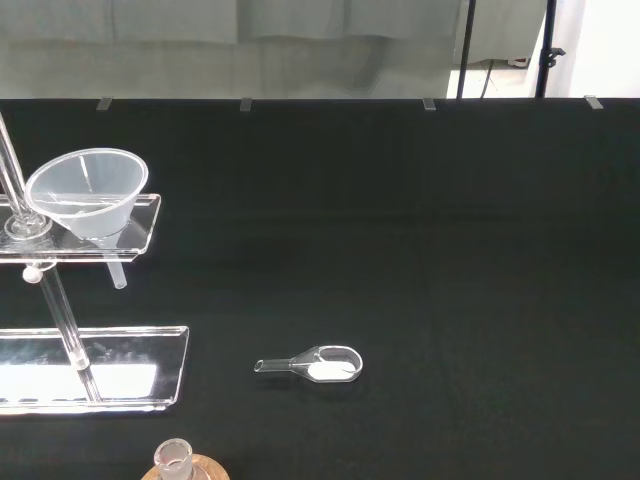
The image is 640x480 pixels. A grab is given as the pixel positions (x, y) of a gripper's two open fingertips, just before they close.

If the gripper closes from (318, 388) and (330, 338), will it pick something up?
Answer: Yes

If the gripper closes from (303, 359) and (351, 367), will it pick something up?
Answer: No

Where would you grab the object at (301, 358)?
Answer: [[325, 387], [333, 339]]

